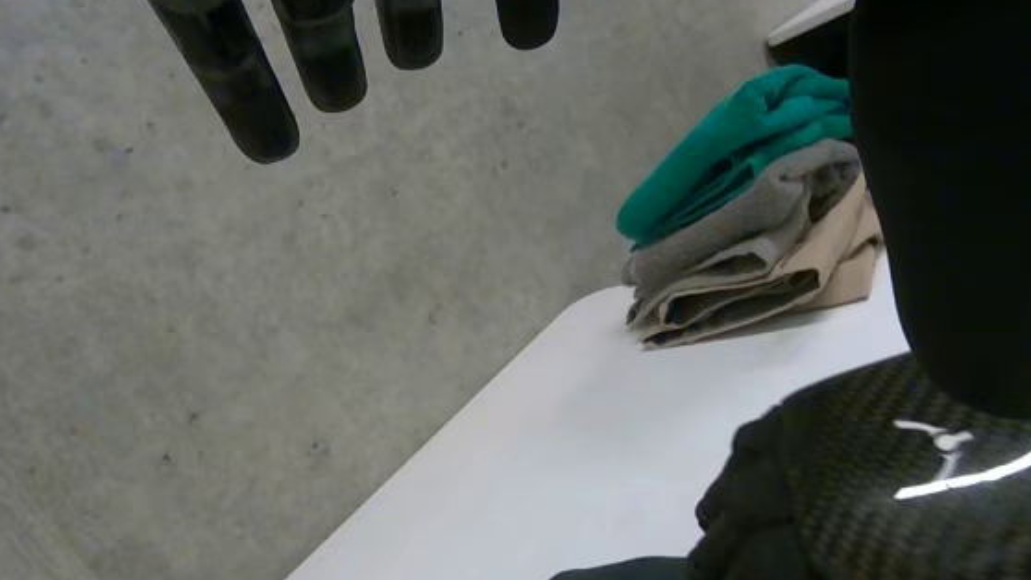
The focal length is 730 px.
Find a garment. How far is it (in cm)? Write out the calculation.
Location: (791, 108)
Opposite edges: (709, 113), (748, 185)
Apparent span = √((748 - 709)² + (185 - 113)²) = 82 px
True span ≈ 7.0 cm
Distance = focal length × true span / apparent span = 730 × 7.0 / 82 = 62.3 cm
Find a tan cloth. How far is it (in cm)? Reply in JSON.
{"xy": [721, 298], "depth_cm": 64.0}
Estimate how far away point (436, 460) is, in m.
0.727
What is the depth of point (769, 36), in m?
1.696
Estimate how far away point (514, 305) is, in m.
0.934
